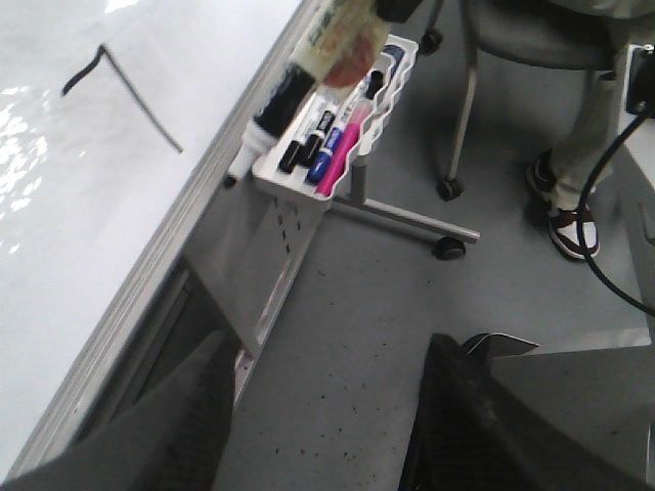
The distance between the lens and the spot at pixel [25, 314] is 243 millimetres.
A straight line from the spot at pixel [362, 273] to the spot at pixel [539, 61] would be 568 millimetres long.
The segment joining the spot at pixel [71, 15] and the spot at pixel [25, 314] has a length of 153 millimetres.
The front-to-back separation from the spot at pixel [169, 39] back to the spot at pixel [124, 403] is 85 millimetres.
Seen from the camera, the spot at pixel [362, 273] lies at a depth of 1174 millimetres.
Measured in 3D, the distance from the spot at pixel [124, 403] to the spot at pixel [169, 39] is 267 millimetres.
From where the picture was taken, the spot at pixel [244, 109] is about 337 millimetres away.
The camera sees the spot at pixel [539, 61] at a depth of 909 millimetres.
